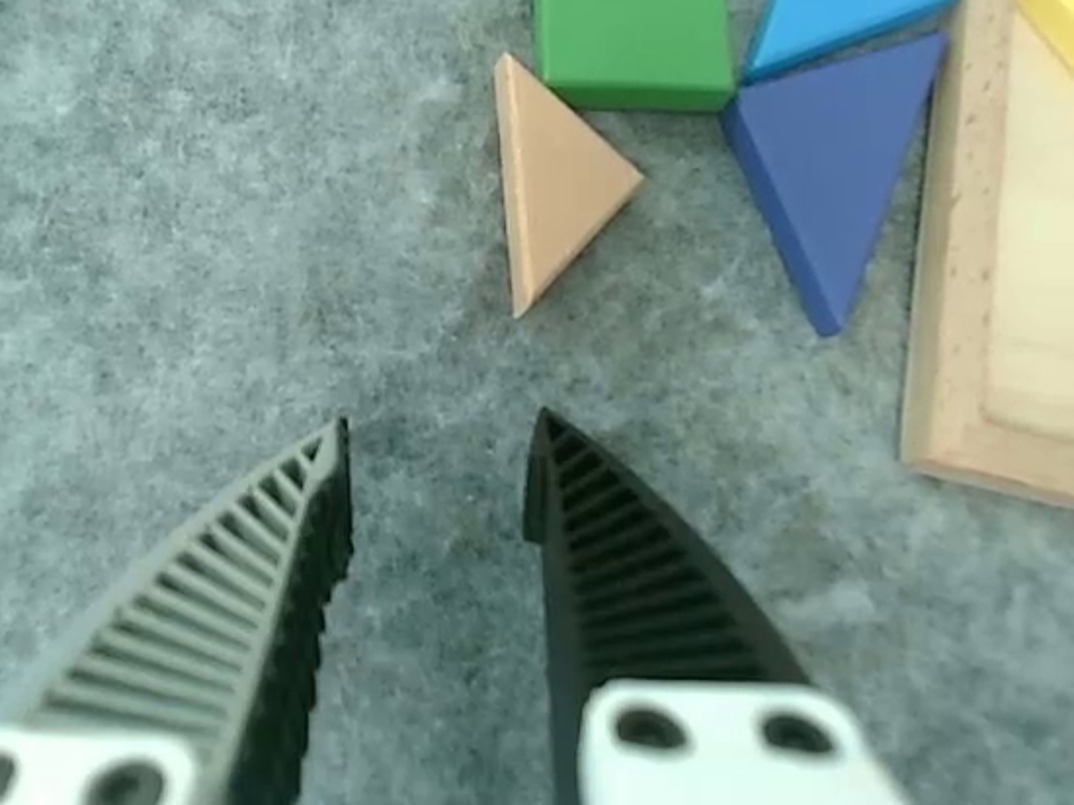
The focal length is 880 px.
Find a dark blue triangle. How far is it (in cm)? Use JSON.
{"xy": [821, 135], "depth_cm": 16.2}
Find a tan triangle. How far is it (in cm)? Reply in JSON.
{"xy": [569, 180], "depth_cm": 15.3}
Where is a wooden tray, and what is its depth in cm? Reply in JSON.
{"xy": [989, 393], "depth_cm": 16.0}
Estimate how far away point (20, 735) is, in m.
0.073
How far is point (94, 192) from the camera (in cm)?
15.4
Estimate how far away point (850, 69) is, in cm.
16.6
